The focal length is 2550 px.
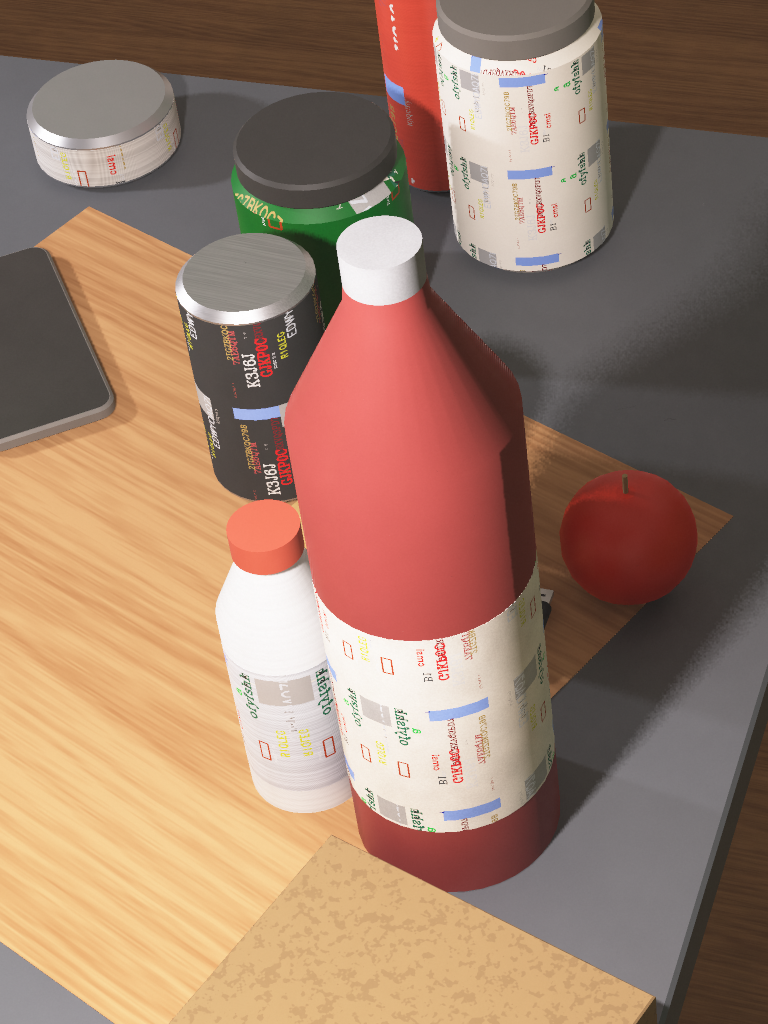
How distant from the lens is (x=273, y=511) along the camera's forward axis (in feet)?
3.364

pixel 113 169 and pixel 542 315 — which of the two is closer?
pixel 542 315

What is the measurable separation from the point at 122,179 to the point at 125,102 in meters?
0.045

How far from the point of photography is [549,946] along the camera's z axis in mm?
1011

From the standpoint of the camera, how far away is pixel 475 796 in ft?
3.362

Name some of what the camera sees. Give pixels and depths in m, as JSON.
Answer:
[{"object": "can", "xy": [104, 124], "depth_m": 1.433}]

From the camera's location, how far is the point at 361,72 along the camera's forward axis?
9.186 ft

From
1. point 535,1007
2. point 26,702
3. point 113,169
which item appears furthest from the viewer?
point 113,169

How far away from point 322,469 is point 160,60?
2.020m

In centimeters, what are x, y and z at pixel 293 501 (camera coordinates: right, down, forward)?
(-4.4, -0.5, 124.7)

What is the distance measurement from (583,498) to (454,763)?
0.188 m

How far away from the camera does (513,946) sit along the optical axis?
1.013 meters

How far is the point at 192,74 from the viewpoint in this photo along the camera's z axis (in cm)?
283.3

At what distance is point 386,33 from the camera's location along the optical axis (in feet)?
4.418

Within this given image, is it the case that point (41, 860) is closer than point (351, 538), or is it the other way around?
point (351, 538)

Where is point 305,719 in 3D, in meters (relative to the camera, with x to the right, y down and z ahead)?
(-0.033, 0.087, 1.063)

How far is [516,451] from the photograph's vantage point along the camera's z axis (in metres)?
0.928

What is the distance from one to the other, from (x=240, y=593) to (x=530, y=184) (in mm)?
366
